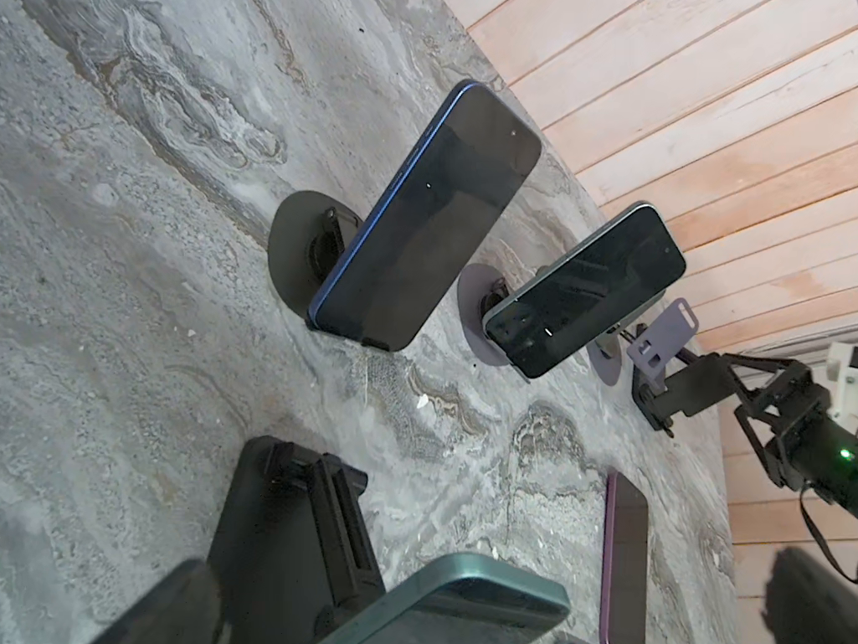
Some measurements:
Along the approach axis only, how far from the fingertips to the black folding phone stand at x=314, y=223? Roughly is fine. Approximately 252 mm.
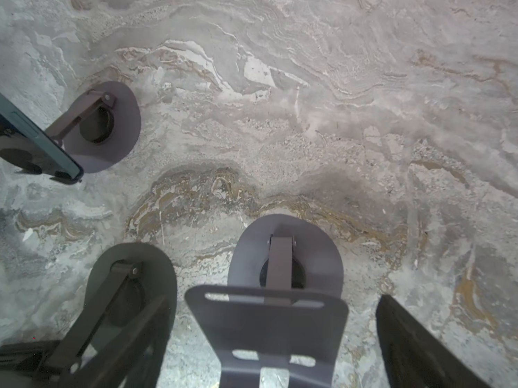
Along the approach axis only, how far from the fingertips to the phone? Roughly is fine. Approximately 84 mm.
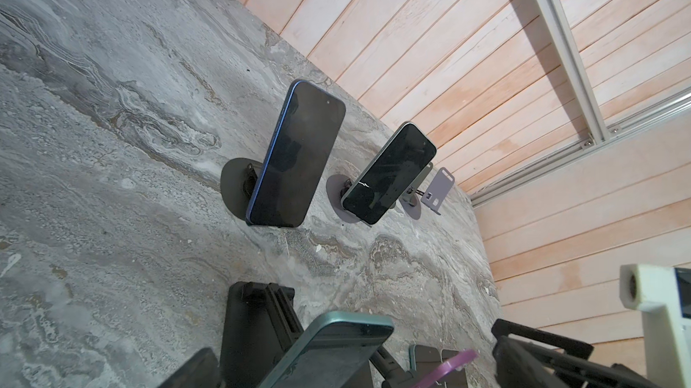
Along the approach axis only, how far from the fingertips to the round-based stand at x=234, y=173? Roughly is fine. Approximately 246 mm.
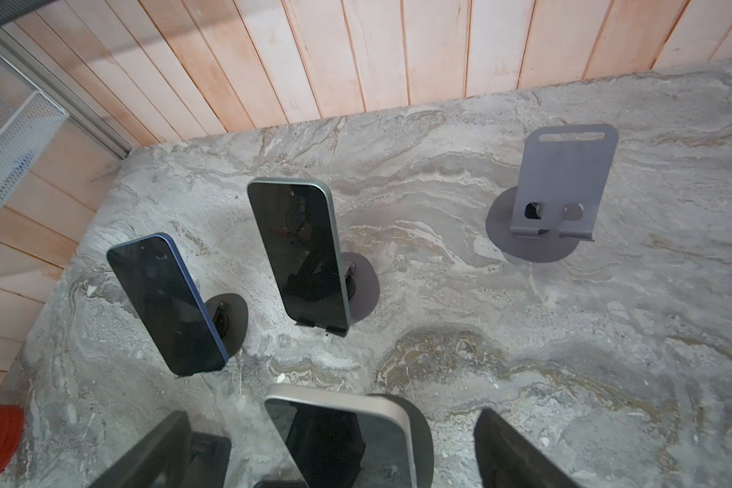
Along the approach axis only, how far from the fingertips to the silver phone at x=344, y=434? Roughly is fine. Approximately 29 mm.
